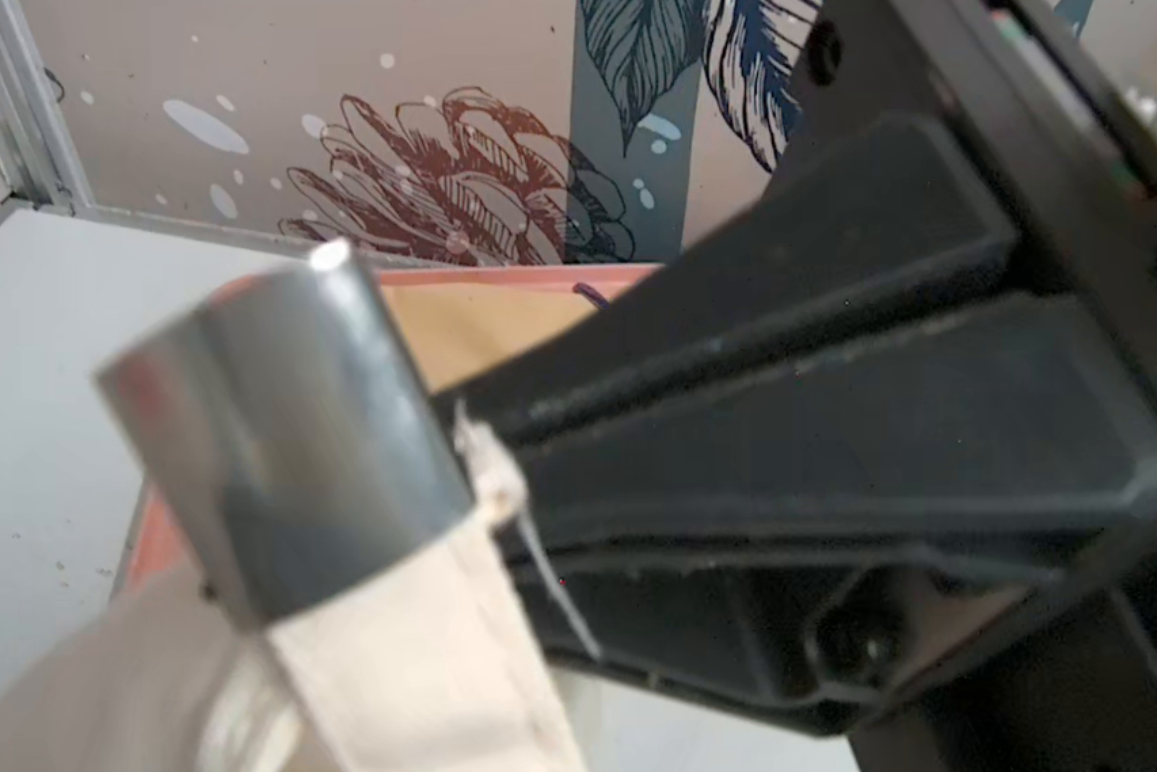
For my lab report, what is the width of the silver buckle in meters? Answer: 0.022 m
Depth reading at the silver buckle in meters? Answer: 0.069 m
